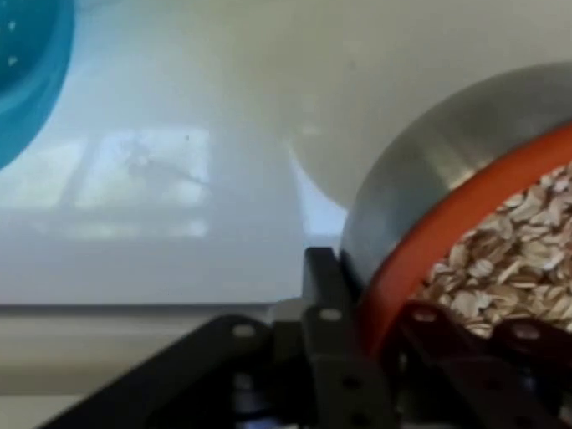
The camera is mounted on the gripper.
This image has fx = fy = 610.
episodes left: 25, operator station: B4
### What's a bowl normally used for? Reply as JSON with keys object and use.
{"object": "bowl", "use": "holding, mixing or serving food"}

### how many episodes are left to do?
There are 25 episodes left.

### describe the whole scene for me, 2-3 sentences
A black gripper reaches in from the bottom of the frame, next to an orange-rimmed container of flakes that look like rolled oats and a rounded metal surface. They're over a glossy white surface that shows a bright, window-like reflection. Part of a blue object shows in the top left corner.

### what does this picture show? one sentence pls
A wrist-camera view of a black gripper beside a container of oat-like flakes on a shiny white surface, with a blue item partly in view.

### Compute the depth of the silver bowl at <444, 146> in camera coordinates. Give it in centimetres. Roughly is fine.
14

